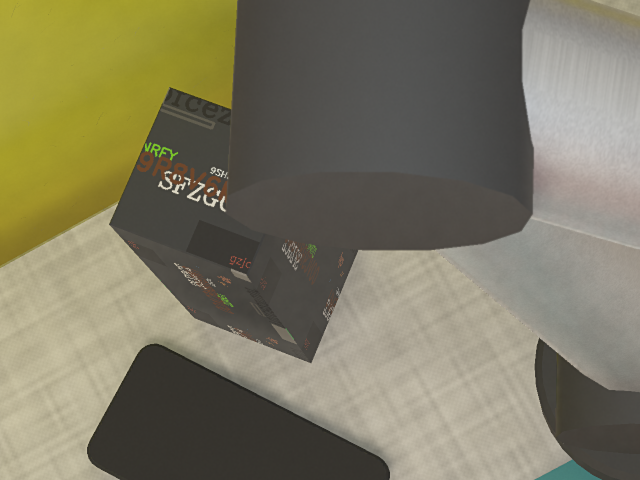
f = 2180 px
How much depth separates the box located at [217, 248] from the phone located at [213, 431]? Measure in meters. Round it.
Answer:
0.18 m
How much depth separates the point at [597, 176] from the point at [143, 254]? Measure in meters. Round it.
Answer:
0.39 m
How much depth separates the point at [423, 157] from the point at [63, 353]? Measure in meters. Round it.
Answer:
0.60 m
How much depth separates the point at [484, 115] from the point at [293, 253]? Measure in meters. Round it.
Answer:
0.44 m
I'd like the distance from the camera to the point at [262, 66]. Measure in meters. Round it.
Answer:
0.64 m
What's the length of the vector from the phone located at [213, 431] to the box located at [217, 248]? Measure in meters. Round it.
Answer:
0.21 m
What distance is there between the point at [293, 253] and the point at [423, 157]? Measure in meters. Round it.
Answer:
0.45 m
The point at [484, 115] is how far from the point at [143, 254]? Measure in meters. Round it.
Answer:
0.45 m
